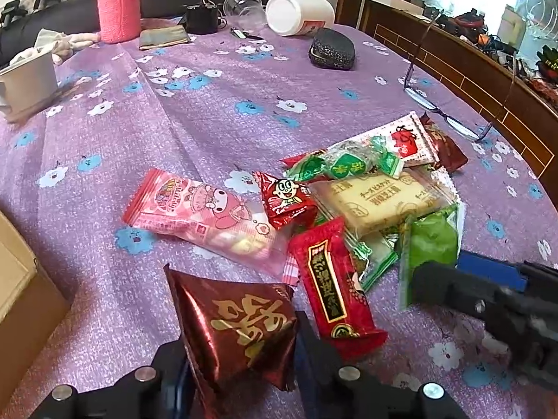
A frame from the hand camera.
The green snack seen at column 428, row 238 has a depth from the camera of 13cm.
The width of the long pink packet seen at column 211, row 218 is 3cm.
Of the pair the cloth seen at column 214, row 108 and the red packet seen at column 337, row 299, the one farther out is the cloth.
